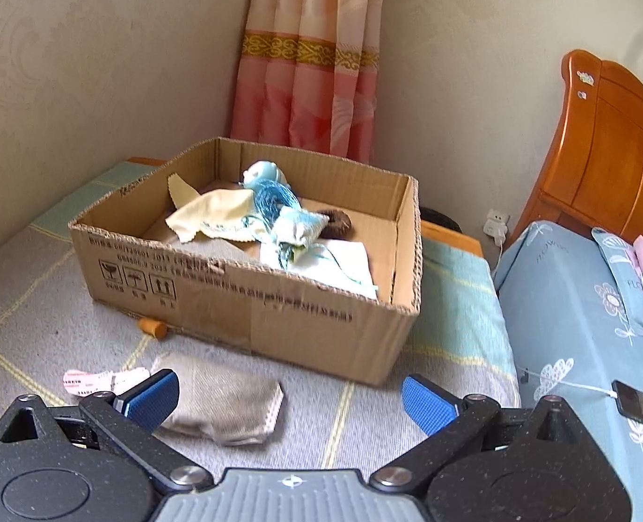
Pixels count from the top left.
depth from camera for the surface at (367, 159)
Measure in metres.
0.984 m

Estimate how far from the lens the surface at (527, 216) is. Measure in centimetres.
101.1 cm

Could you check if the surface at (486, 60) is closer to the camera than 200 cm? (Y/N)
Y

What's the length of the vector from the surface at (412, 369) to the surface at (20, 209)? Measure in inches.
18.7 in

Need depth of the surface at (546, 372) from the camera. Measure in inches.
24.6 in

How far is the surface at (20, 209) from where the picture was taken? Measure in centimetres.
31.3 cm

